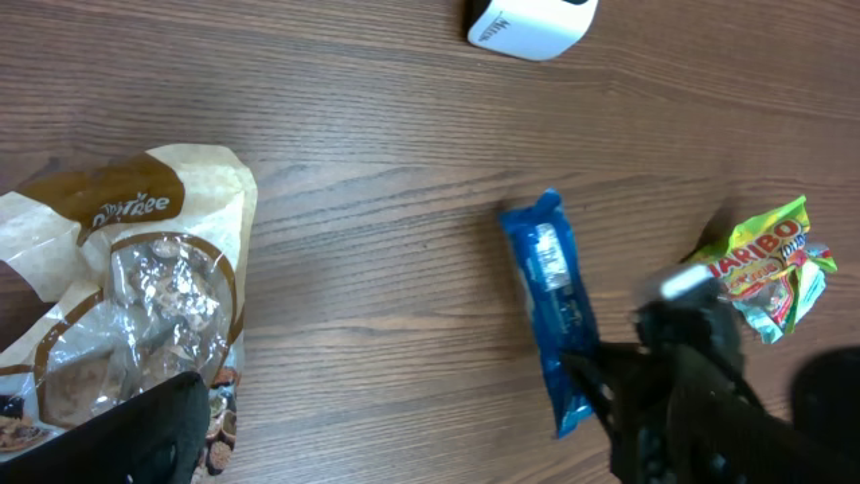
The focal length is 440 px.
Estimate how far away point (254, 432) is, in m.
0.319
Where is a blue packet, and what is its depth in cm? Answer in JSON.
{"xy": [535, 226], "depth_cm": 34.2}
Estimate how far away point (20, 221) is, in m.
0.247
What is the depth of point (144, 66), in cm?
27.9
